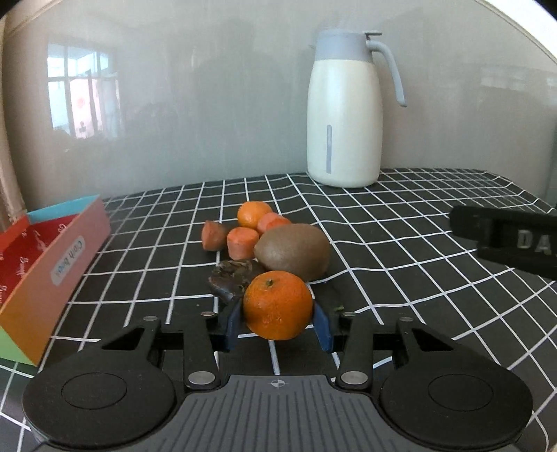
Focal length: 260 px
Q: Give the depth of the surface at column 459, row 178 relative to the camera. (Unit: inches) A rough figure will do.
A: Approx. 18 inches
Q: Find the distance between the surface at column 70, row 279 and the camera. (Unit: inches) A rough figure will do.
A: Approx. 8 inches
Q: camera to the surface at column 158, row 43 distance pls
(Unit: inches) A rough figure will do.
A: Approx. 13 inches
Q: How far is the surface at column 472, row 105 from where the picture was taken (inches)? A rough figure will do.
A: Approx. 18 inches
